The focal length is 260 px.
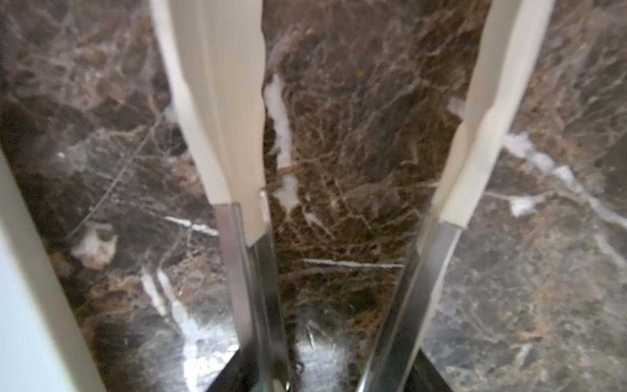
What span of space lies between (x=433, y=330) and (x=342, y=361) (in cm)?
3.6

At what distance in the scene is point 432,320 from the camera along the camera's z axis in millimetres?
93

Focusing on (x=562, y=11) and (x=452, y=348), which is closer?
(x=562, y=11)

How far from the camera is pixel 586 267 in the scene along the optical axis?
8.8 cm

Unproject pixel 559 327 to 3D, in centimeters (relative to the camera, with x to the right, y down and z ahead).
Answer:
(9.3, 4.6, 9.2)

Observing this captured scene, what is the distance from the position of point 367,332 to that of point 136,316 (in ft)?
0.27

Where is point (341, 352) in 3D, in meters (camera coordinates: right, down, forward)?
(0.011, 0.055, 0.096)

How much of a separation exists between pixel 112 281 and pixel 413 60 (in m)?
0.12

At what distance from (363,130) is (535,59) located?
56mm

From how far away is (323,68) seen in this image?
7.9cm

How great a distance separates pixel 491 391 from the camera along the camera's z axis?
0.320 feet

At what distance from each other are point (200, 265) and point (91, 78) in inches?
2.41

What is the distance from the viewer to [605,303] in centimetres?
9.0

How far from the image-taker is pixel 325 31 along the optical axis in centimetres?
7.8

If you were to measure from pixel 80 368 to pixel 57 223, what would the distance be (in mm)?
44

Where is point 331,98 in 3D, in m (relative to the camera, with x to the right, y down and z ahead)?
(0.006, -0.028, 0.081)

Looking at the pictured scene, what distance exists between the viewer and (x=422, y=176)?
0.276 feet

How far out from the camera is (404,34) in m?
0.08

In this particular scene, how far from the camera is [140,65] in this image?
0.08 metres
